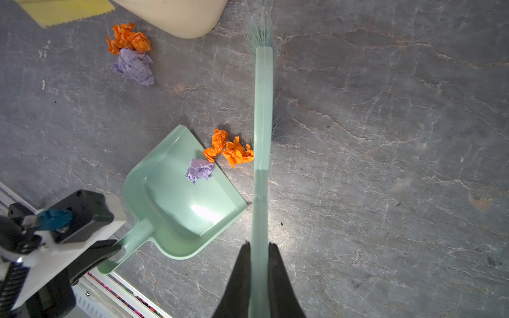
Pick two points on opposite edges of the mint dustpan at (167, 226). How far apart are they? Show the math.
Actual size ≈ 14.0 cm
Edge pixels: (125, 178), (192, 256)
Size in pixels = √((192 − 125)² + (256 − 178)²) = 103 px
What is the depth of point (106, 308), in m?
0.349
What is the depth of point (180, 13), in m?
0.179
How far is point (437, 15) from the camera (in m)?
0.180
